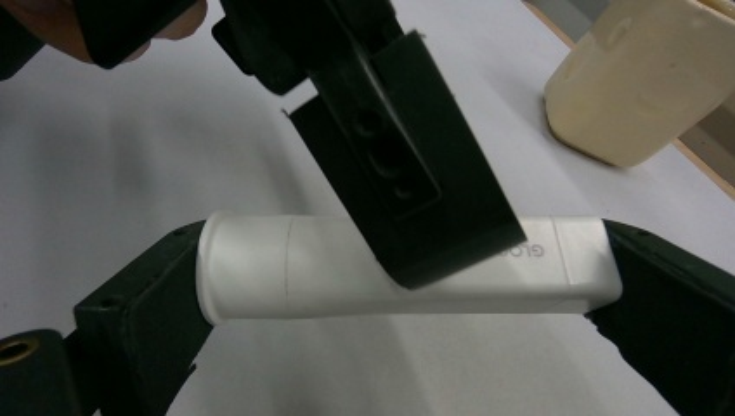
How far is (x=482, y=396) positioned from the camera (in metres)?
0.147

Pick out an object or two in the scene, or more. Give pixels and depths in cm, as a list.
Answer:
- white tube (347, 264): 7.1 cm
- cup (640, 78): 23.5 cm

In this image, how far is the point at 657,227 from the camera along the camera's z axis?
0.864ft

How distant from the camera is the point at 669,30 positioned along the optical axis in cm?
21.5

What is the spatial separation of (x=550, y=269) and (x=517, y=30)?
0.427 meters

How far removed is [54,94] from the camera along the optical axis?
0.166 metres

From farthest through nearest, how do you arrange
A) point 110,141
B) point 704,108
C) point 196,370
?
point 704,108, point 110,141, point 196,370

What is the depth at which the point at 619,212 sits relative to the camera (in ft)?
0.852

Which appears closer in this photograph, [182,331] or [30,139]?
[182,331]

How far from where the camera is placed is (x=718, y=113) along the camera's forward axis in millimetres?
1120

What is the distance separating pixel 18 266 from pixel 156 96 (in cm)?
9.8

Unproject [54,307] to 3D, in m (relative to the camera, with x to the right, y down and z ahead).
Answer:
(-0.099, 0.032, 0.118)

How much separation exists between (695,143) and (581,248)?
4.923ft

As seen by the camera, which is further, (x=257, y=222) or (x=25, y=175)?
(x=25, y=175)

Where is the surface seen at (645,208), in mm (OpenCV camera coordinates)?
(205, 1, 275)

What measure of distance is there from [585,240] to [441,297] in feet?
0.104

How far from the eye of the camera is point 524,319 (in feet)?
0.575

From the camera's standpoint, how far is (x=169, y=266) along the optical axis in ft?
0.210
